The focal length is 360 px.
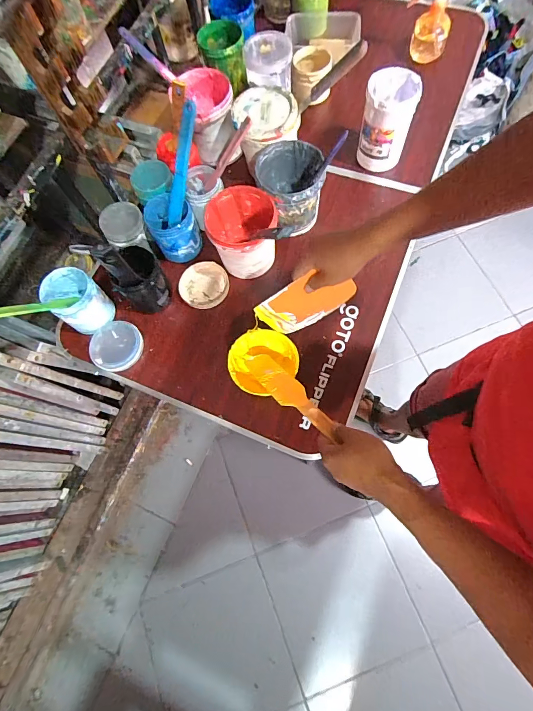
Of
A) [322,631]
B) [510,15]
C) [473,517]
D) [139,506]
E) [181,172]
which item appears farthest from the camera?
[510,15]

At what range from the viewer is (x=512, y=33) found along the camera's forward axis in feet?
4.605

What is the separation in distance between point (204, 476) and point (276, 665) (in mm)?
583

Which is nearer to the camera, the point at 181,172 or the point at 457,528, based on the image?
the point at 457,528

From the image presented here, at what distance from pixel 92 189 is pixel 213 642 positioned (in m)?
1.476

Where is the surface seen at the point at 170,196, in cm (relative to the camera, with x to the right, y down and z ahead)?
(-18.1, -30.0, 68.2)

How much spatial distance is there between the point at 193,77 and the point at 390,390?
1095mm

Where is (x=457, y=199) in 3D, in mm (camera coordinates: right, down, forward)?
(203, -166, 384)

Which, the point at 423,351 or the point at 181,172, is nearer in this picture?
the point at 181,172

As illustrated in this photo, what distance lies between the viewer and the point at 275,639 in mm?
1095

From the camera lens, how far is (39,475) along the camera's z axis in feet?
3.424

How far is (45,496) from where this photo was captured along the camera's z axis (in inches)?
41.93

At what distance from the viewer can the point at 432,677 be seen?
3.598 ft

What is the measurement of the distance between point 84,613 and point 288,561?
0.648 meters

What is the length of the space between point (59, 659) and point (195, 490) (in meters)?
0.588

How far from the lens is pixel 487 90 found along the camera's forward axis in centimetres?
140.9

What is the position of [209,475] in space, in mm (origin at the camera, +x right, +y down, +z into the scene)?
(-196, 417, 1251)

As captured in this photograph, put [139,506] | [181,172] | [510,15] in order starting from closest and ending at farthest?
[181,172] < [139,506] < [510,15]

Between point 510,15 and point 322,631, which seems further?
point 510,15

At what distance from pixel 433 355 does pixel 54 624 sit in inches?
59.30

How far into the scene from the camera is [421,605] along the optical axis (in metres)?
1.155

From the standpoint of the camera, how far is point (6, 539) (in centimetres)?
94.6

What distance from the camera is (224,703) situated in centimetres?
104.2
